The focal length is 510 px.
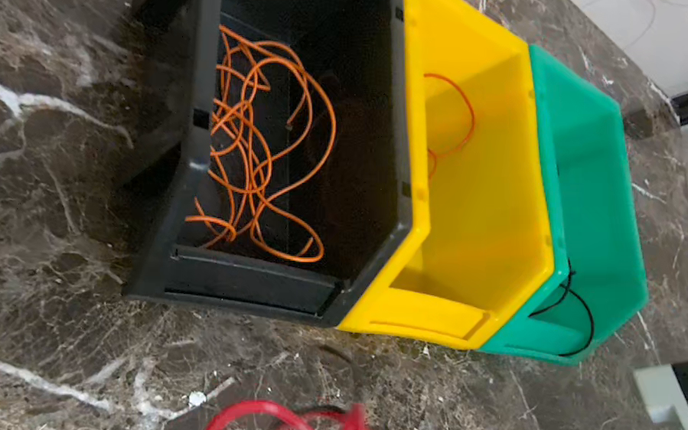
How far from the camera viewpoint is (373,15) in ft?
0.963

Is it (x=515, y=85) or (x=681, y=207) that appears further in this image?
(x=681, y=207)

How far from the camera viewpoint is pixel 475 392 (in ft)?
1.329

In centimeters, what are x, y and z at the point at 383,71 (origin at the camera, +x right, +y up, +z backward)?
(1.5, 6.6, -28.0)

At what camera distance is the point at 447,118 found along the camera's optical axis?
402mm

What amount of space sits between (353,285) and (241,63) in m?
0.140

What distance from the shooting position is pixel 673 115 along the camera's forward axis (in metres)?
0.838

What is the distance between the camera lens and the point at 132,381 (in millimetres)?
218

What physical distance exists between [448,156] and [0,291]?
0.989 ft

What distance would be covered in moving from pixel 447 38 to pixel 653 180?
47.8 cm

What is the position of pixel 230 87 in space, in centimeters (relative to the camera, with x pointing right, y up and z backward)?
(-6.6, 6.8, -29.6)

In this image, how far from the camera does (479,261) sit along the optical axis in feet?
1.186

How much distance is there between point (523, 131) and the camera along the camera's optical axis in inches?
14.28

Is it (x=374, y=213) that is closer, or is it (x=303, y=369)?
(x=374, y=213)

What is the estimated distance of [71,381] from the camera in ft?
0.647

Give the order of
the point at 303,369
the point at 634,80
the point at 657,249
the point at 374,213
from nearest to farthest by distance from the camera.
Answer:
the point at 374,213 < the point at 303,369 < the point at 657,249 < the point at 634,80

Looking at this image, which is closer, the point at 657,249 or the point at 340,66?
the point at 340,66

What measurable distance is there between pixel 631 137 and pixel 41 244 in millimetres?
684

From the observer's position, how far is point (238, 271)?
224mm

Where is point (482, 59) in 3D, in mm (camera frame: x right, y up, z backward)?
(80, 91, -377)

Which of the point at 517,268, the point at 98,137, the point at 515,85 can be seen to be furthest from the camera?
the point at 515,85

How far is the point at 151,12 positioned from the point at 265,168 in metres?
0.101

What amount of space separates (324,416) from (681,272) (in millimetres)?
574
